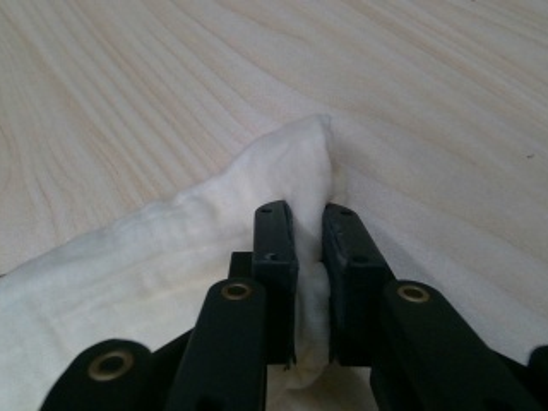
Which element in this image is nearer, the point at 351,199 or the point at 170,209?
the point at 170,209

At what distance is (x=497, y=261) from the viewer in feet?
0.358

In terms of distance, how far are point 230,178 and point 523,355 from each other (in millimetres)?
90

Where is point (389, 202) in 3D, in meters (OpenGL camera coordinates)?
(0.037, 0.001, -0.119)

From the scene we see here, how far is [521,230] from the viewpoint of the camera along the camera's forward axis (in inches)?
4.41

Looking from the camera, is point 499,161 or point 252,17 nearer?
point 499,161

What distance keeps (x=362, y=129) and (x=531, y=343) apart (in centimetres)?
8.0

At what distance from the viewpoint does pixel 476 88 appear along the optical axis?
13.4 centimetres

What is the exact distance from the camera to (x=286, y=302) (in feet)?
0.235

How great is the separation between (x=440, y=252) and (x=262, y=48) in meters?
0.103

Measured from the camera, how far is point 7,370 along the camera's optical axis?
7.9 cm

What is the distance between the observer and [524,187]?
11.7 centimetres

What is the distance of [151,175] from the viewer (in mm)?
133

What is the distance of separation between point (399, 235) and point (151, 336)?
7.6 centimetres

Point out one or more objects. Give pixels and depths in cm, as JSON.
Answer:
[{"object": "cloth", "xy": [158, 257], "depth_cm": 9.2}]

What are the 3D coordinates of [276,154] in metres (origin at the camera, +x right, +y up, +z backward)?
(0.001, 0.014, -0.101)

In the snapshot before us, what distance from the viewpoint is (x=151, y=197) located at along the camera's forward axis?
5.06 inches

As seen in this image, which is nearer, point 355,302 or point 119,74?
point 355,302
